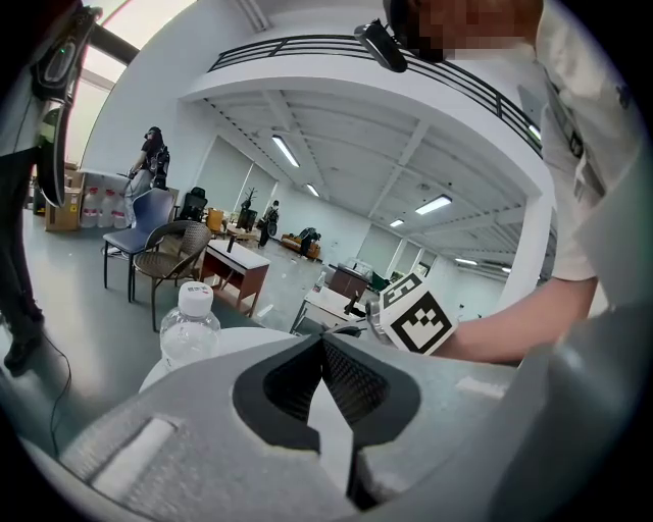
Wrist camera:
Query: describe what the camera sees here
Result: A fisheye view over a gripper's dark jaws shows a clear bottle on a white table, a person's arm beside a cube with black and white markers, and a large room with chairs, desks and a curved balcony.
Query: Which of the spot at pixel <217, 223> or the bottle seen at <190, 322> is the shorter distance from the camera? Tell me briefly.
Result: The bottle seen at <190, 322> is in front.
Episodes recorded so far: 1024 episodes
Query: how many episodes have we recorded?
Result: We've recorded 1024 episodes so far.
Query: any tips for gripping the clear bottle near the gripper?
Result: Close the jaws gently around its body, since thin plastic can crumple if squeezed hard.
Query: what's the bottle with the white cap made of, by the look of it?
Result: Clear plastic
